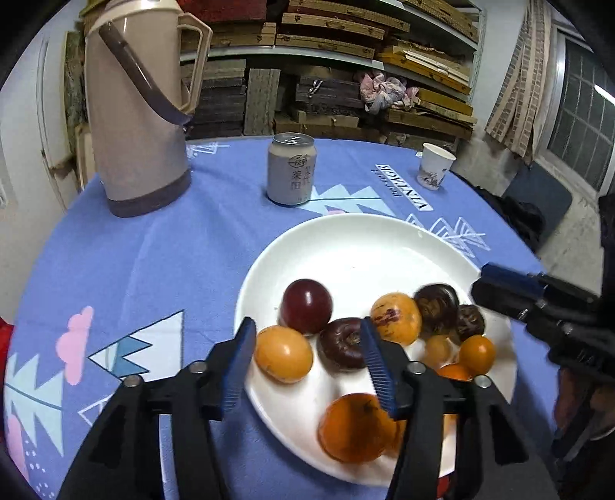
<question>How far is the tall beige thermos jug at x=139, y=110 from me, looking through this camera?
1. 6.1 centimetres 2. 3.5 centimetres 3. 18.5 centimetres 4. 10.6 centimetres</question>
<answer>3</answer>
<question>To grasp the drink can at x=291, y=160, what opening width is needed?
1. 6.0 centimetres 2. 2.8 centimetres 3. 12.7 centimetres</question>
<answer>1</answer>
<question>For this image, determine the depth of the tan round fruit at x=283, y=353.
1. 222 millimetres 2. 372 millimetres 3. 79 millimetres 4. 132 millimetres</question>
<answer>4</answer>
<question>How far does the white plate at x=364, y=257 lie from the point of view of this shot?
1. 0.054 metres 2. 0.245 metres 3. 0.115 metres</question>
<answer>2</answer>
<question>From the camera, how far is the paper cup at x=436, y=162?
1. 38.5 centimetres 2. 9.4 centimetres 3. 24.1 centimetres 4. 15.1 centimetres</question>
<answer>1</answer>
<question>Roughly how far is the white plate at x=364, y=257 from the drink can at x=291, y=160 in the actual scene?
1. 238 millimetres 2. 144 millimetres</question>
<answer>2</answer>
